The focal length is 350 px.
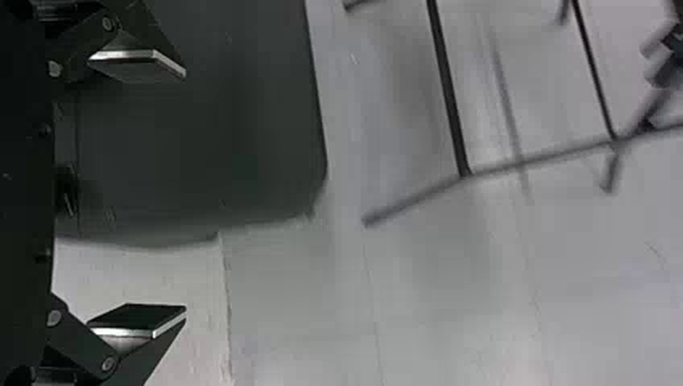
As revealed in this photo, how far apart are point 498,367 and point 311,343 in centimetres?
43.2

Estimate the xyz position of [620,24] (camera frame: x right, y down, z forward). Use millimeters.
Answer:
(849, -517, 1076)

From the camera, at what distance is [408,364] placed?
75.9cm

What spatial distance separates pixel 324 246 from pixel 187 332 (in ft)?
1.064

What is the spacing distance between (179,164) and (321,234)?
0.397m

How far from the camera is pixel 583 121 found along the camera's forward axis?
3.201 ft

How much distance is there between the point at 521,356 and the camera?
808 millimetres

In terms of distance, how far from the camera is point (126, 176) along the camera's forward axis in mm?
429

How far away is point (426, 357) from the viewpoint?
2.522 ft

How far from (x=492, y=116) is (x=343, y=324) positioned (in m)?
0.649

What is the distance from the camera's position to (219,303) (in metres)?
0.720

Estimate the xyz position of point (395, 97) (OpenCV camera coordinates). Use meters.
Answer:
(0.123, -0.239, 0.886)

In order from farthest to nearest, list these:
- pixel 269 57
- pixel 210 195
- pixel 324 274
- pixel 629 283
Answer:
pixel 629 283, pixel 324 274, pixel 269 57, pixel 210 195

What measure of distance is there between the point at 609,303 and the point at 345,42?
3.090ft

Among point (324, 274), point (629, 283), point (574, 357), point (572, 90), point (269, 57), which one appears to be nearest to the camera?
point (269, 57)

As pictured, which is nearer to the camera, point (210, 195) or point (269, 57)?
point (210, 195)

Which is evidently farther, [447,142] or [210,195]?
[447,142]

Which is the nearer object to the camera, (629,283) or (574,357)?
(574,357)

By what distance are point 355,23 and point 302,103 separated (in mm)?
538

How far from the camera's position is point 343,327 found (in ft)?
2.466

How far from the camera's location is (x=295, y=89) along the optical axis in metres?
0.487

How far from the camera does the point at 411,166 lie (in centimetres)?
85.6

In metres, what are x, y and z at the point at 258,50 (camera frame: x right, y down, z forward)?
(-0.124, -0.198, 0.489)
